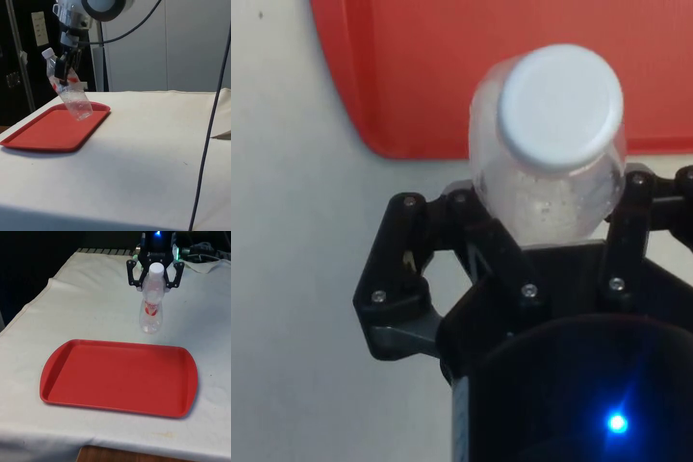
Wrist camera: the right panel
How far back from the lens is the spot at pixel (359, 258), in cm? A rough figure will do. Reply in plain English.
The camera sees the spot at pixel (359, 258) at a depth of 46 cm.
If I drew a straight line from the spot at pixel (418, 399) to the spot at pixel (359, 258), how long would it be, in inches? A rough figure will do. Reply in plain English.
The direct distance between the spot at pixel (418, 399) and the spot at pixel (359, 258) works out to 5 in.
